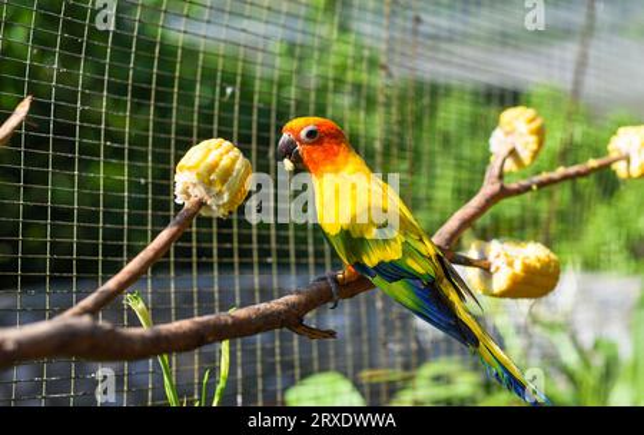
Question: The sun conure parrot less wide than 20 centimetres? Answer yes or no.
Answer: yes

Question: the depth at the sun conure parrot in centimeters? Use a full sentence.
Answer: Relative to the camera, the sun conure parrot sits at a depth of 83.7 centimetres.

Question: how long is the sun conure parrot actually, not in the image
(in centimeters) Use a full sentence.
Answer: The object referred to as the sun conure parrot is roughly 27.0 centimetres long.

